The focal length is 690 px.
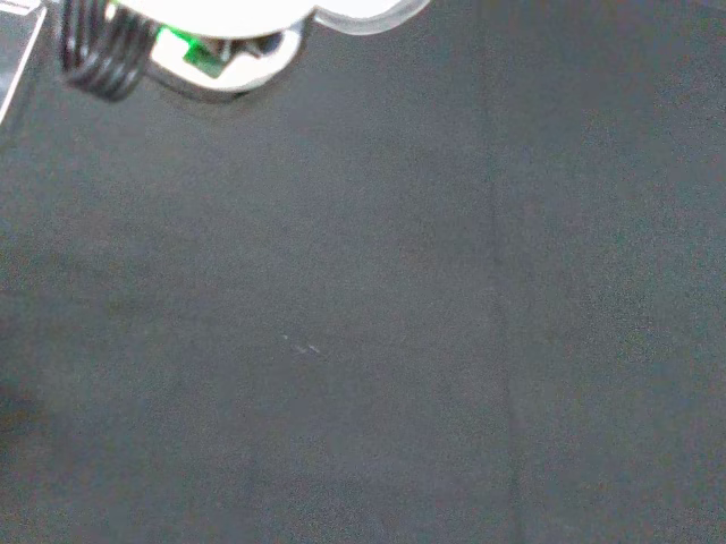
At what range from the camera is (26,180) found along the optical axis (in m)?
0.335

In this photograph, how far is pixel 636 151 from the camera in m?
0.460

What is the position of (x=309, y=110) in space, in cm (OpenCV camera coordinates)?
(-3.3, -9.5, 40.6)

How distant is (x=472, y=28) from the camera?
483 mm

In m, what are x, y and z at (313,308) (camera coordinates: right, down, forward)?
(-0.026, 0.018, 0.340)

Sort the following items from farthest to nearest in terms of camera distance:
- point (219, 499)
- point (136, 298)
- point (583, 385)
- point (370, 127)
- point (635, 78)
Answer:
point (635, 78), point (370, 127), point (583, 385), point (136, 298), point (219, 499)

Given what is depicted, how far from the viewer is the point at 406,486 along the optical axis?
1.004ft

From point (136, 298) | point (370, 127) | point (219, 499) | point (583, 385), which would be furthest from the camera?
point (370, 127)

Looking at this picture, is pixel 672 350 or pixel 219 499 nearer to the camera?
pixel 219 499

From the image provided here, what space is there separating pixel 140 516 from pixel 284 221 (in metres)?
0.158

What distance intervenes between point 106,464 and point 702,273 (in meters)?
0.344

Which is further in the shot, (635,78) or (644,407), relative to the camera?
(635,78)

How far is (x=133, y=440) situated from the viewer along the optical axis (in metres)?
0.287

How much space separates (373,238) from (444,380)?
85 millimetres

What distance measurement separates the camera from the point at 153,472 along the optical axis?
0.283 m

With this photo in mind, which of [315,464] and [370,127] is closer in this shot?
[315,464]

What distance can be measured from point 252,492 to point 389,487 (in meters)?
0.059

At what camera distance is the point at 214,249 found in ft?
1.124

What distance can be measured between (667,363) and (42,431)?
0.308 m

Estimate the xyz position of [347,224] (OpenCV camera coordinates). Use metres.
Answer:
(-0.010, -0.026, 0.371)

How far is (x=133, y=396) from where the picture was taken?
297 mm

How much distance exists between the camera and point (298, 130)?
1.298 feet

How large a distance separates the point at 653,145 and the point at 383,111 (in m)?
0.188
